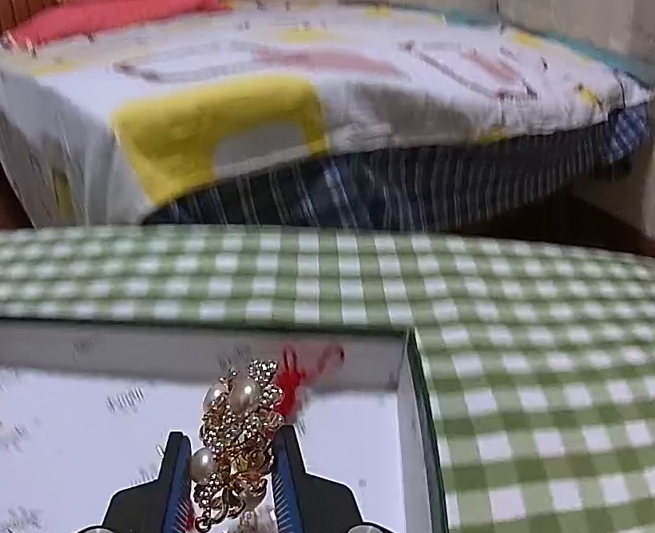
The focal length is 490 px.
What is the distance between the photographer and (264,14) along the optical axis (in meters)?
1.635

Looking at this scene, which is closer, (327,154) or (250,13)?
(327,154)

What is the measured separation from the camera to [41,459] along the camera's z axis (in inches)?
6.86

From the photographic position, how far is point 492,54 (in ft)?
3.120

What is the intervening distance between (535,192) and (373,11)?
43.62 inches

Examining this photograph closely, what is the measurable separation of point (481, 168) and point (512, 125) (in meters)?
0.101

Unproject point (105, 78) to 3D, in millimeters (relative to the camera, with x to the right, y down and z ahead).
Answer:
(-267, -246, 541)

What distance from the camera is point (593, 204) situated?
1.470 meters

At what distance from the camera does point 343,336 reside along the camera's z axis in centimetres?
21.0

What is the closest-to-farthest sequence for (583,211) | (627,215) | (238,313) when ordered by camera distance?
(238,313) < (627,215) < (583,211)

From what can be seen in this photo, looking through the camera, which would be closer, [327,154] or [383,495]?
[383,495]

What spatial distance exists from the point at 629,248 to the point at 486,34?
76.7 cm

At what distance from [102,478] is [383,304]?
19.7cm

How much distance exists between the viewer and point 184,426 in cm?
19.8

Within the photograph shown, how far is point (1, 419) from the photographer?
18.8 cm

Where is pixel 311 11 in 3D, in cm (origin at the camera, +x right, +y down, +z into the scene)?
(-1.7, -93.9, 163.7)

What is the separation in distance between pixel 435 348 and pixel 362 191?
12.26 inches

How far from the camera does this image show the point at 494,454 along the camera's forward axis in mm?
195

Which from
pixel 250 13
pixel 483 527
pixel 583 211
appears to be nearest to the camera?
pixel 483 527

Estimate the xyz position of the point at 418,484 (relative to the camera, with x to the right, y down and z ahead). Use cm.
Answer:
(3.5, 7.5, 16.0)

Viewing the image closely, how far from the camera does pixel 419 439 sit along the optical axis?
17.1cm

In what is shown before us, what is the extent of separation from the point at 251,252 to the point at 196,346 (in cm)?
15.2

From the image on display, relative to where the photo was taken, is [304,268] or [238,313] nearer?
[238,313]
